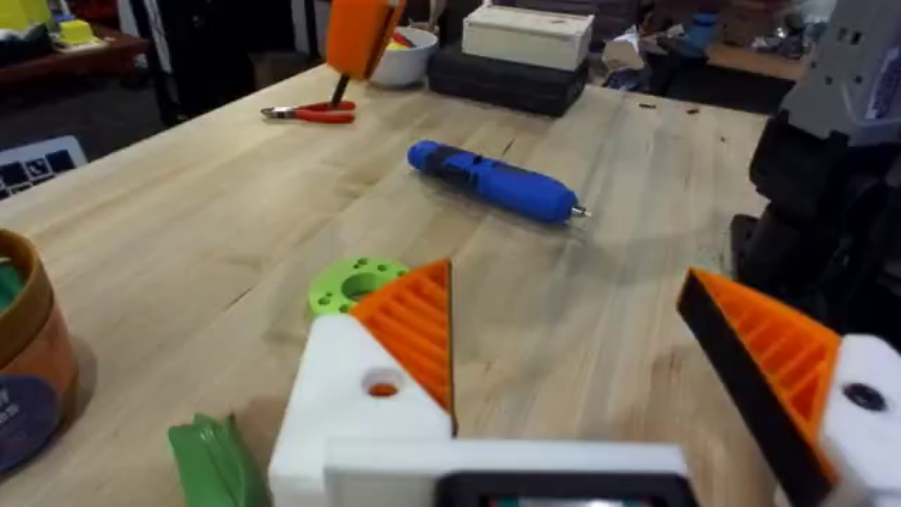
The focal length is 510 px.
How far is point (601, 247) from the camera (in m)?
0.511
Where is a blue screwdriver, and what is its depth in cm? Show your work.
Pixel: (493, 180)
Edge pixels: (406, 153), (584, 212)
Size in the image = sqrt((584 - 406)^2 + (212 - 153)^2) = 188 px
True size ≈ 21.5 cm
Distance from the camera = focal length * true size / size in the image = 510 * 21.5 / 188 = 58.3 cm
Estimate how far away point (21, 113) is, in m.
2.933
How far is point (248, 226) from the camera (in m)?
0.512
